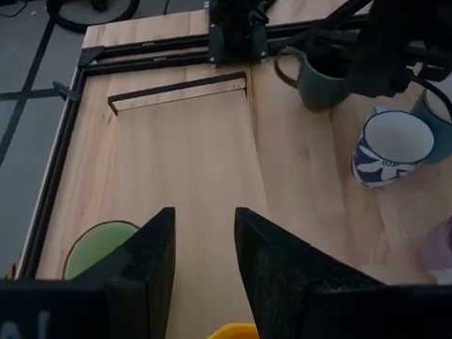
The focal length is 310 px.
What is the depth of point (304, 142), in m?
0.553
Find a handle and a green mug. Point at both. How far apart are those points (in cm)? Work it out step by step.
Handle: pixel (288, 51), depth ≈ 64.0 cm
Green mug: pixel (108, 234), depth ≈ 28.4 cm
Gap across the image ≈ 42.2 cm
Depth gap = 64.0 − 28.4 = 35.6 cm
Distance = √(gap across the image² + depth gap²) = √(42.2² + 35.6²) = 55.2 cm
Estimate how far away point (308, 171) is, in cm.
52.7
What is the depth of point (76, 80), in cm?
73.4
